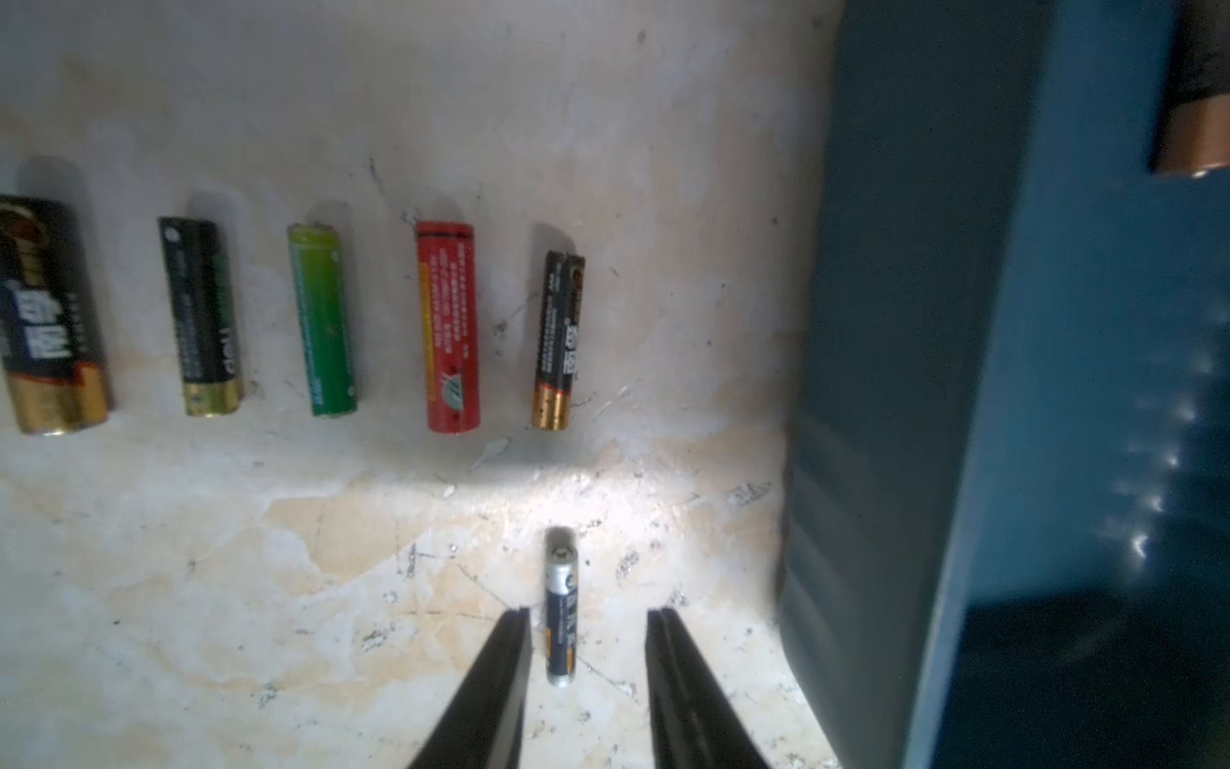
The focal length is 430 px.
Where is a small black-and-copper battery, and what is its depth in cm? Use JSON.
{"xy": [565, 265], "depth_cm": 10.3}
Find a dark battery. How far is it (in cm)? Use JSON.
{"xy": [561, 556], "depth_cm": 12.6}
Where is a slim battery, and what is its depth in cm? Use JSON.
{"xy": [313, 238], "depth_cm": 9.7}
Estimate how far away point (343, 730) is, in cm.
13.9
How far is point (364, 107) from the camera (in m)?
0.100
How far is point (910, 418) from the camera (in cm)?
7.4
